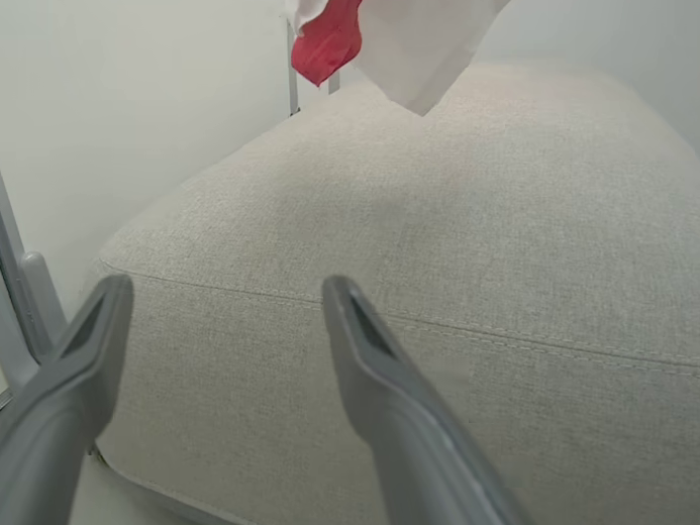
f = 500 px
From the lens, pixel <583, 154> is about 0.49 metres away.
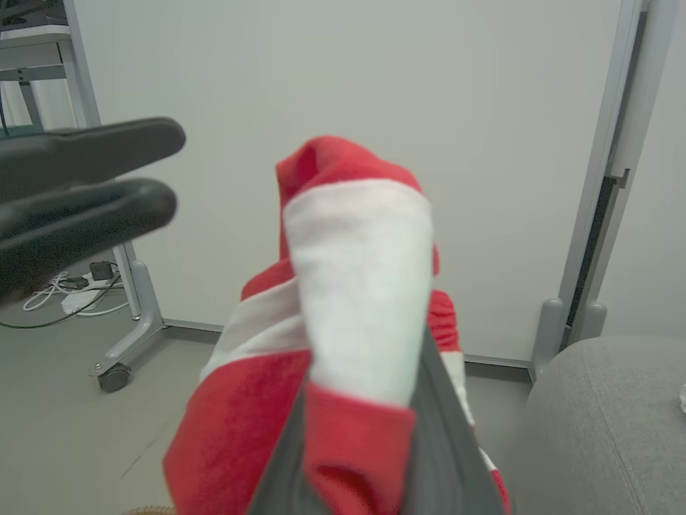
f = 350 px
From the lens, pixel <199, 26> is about 0.64 metres away.
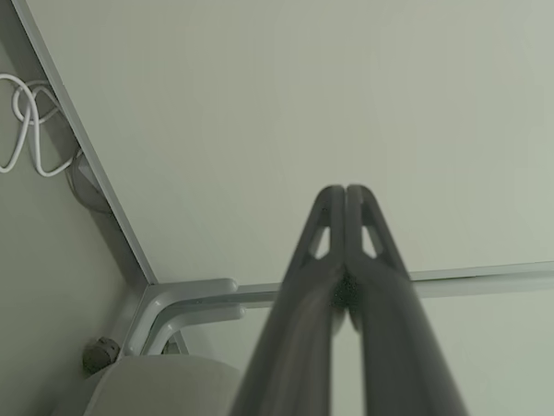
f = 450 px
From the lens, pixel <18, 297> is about 0.77 metres away.
